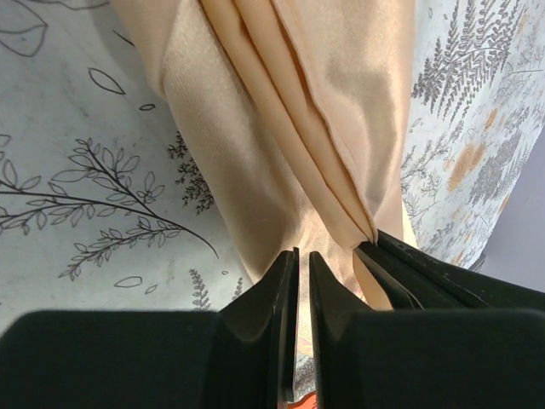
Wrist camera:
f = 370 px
Looking at this photo, would you say the surface at (88, 233) is nearer to the camera than the surface at (277, 133)? (Y/N)
Y
Looking at this photo, is the surface at (351, 214) or the surface at (4, 241) farther from where the picture was taken?
the surface at (351, 214)
The surface at (532, 72) to the surface at (4, 241), how far? No need to be exact.
0.45 m
Along the viewing direction, how far away is the surface at (65, 158)? No need to be exact.
0.09 m
How far is the surface at (169, 25) from me, looking through this camera? No need to be exact.
0.09 m
Quick one: depth of the surface at (532, 72)? No need to be exact.
0.36 m
Kindly provide the distance between the surface at (277, 133) and the surface at (88, 233). No need to be exact.
0.06 m
